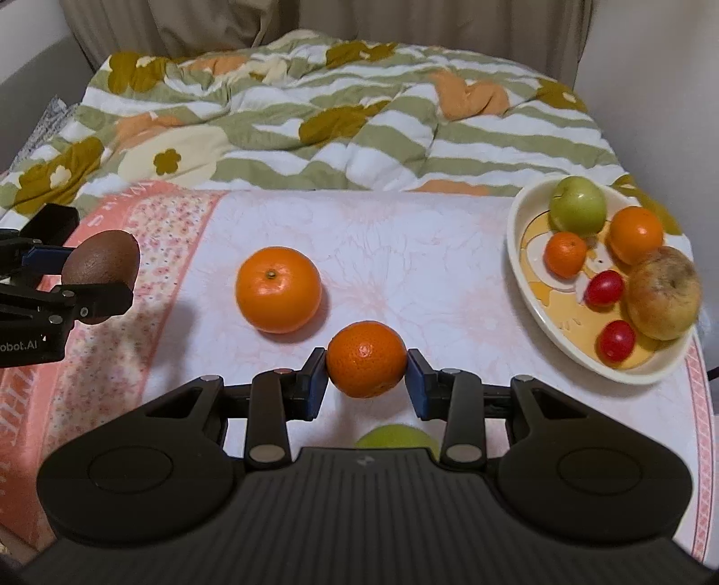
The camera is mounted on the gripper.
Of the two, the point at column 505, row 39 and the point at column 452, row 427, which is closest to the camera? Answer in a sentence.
Weighing the point at column 505, row 39 against the point at column 452, row 427 for camera distance, the nearer is the point at column 452, row 427.
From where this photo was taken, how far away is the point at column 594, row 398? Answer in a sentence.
The range from the camera to the point at column 594, row 398 is 18.9 cm.
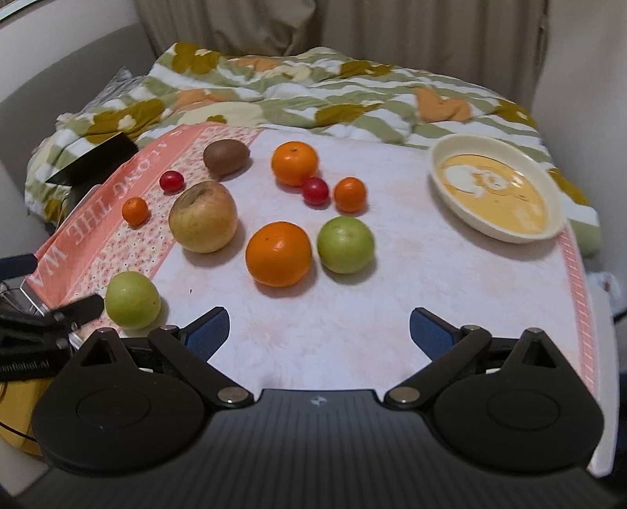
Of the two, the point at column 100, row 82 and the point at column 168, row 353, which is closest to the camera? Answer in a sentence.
Weighing the point at column 100, row 82 against the point at column 168, row 353 for camera distance, the nearer is the point at column 168, row 353.
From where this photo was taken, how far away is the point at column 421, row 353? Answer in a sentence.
The range from the camera to the point at column 421, row 353 is 21.8 cm.
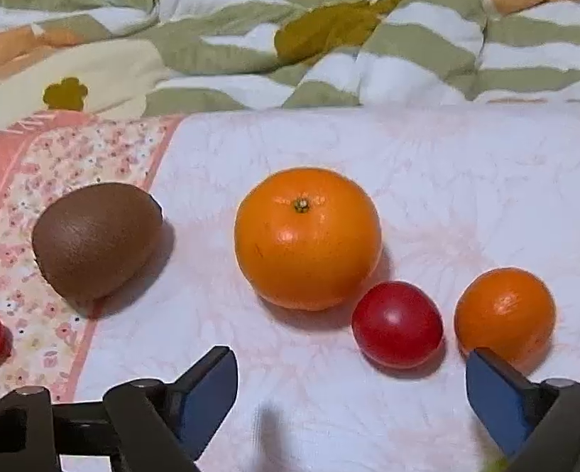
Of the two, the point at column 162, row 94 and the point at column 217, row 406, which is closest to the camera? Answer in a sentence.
Weighing the point at column 162, row 94 against the point at column 217, row 406 for camera distance, the nearer is the point at column 217, row 406.
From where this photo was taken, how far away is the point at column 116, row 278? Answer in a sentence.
The range from the camera to the point at column 116, row 278 is 22.5 cm.
